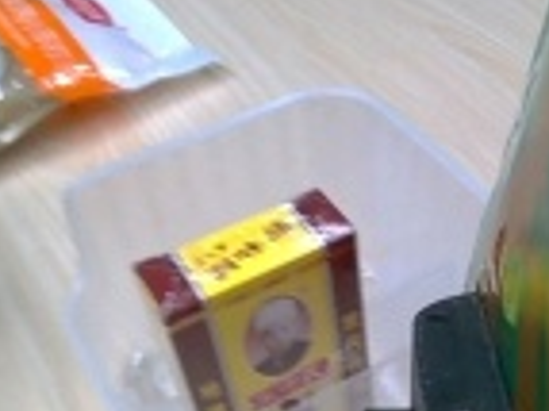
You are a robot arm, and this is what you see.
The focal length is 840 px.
Input: Quick one: depth of the surface at (236, 90)?
Output: 52.4 cm.
Input: Please compute the straight-line distance between the surface at (236, 90) and the surface at (140, 209).
Output: 19.7 cm.
Input: What's the depth to the surface at (113, 255)?
Output: 34.6 cm.
Input: Let me know the depth of the surface at (140, 209).
Output: 34.3 cm.
Input: Compare the depth of the surface at (324, 313) and the surface at (32, 147). Which is farther?
Output: The surface at (32, 147).
Input: camera distance: the surface at (316, 362) less than the surface at (193, 155)?
Output: Yes.
